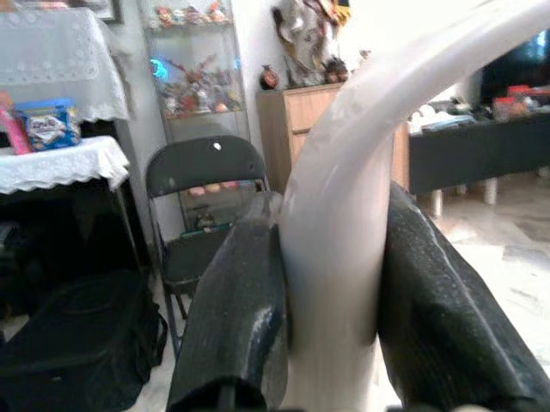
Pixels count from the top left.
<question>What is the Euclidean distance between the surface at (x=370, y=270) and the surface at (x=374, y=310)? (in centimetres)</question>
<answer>1.1 centimetres</answer>
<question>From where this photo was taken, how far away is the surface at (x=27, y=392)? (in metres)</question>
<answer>0.921 metres</answer>
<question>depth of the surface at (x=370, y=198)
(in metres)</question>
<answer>0.059 metres</answer>
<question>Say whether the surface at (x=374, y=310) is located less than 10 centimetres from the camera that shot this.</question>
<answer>Yes</answer>
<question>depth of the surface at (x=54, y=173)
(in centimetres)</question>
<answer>114.8 centimetres</answer>
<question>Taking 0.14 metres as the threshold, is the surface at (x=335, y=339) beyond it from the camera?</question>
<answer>No</answer>
